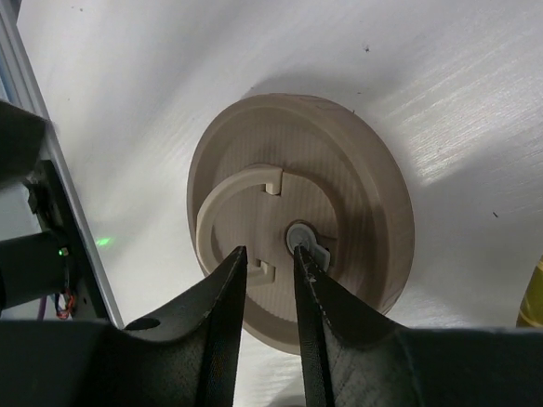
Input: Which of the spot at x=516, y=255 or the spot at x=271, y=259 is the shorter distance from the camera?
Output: The spot at x=516, y=255.
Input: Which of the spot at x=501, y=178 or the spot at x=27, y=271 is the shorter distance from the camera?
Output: The spot at x=501, y=178.
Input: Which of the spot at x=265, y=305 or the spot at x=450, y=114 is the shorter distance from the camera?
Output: The spot at x=450, y=114.
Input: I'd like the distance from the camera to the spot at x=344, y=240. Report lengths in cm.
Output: 13.5 cm.
